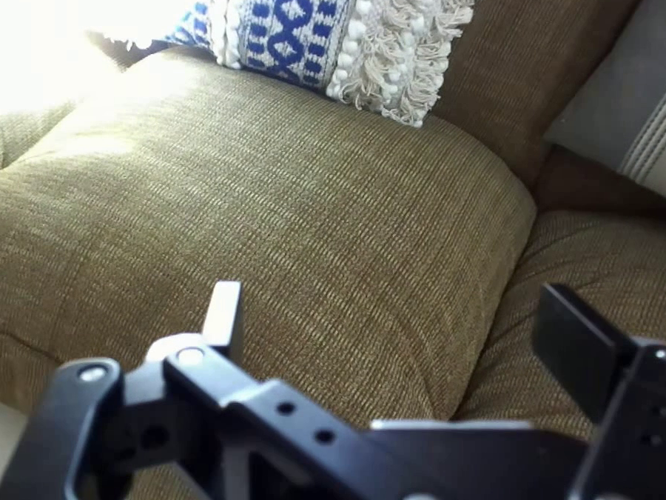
- What depth does the camera see the spot at column 271, row 337 at?
(a) 19.9 cm (b) 4.7 cm (c) 41.0 cm (d) 9.7 cm
- (c) 41.0 cm
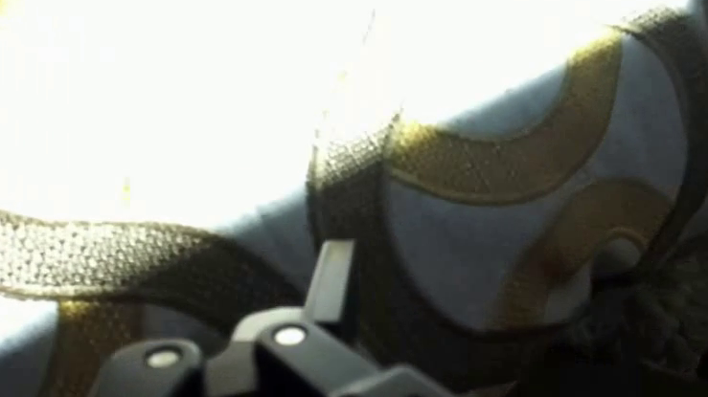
- What depth does the camera see the spot at column 150, row 394 at?
(a) 2.5 cm (b) 10.2 cm (c) 20.9 cm (d) 5.0 cm
- (b) 10.2 cm
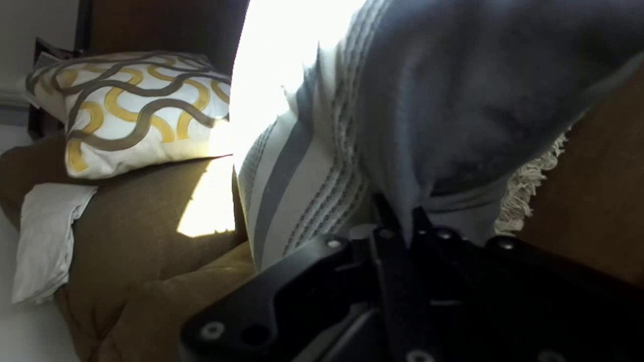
- What depth does the camera see the pillow seen at column 287, row 176 at?
(a) 18.2 cm (b) 38.2 cm
- (a) 18.2 cm
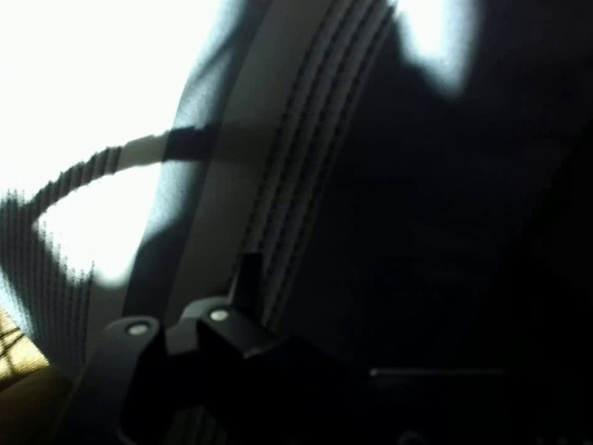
- What depth does the camera see the spot at column 530, row 176 at?
(a) 17.7 cm (b) 38.0 cm (c) 25.9 cm
- (a) 17.7 cm
